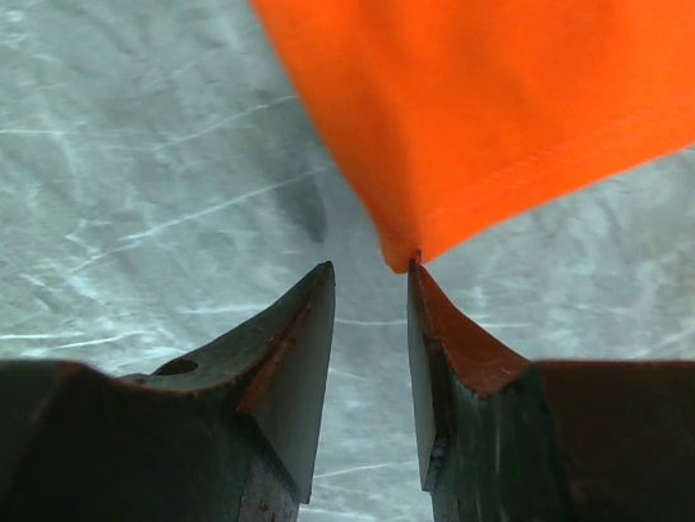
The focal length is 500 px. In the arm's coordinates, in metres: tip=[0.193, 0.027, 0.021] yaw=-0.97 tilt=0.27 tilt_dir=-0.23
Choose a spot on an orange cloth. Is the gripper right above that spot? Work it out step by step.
Orange cloth: pixel (486, 60)
Where the gripper would land: (362, 246)
Gap right in the image ~ 0.032 m
Gap up in the image ~ 0.059 m
Image right, in the arm's axes = (cos(yaw), sin(yaw)) = (cos(-0.97), sin(-0.97)) = (0.565, -0.825)
Image up, in the arm's axes = (-sin(yaw), cos(yaw)) = (0.825, 0.565)
Move = gap right * image right + gap up * image up = 0.032 * (0.565, -0.825) + 0.059 * (0.825, 0.565) = (0.067, 0.007) m
Target = tip + move = (0.193, 0.027) + (0.067, 0.007) = (0.260, 0.034) m
Length of the move = sqrt(0.067**2 + 0.007**2) = 0.067 m
Lined up (within 0.02 m)? 0.067 >= 0.02, so no
